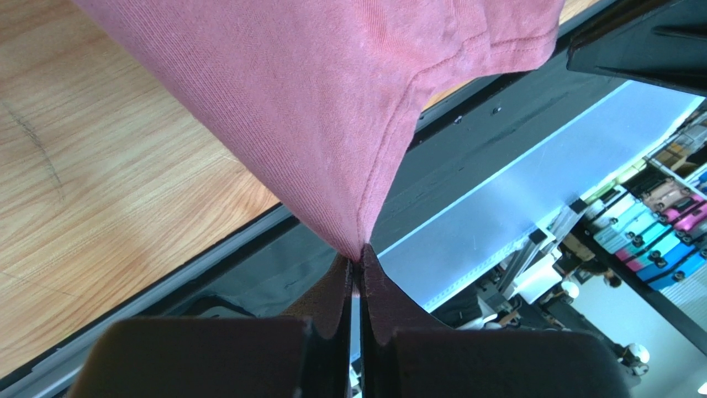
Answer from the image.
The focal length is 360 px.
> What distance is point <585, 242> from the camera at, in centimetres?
380 centimetres
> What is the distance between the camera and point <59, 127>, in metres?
0.12 metres
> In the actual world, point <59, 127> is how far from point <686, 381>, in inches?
202 inches
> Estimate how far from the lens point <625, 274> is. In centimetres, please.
350 centimetres
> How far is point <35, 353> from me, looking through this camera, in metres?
0.19 metres
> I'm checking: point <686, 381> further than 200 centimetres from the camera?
Yes
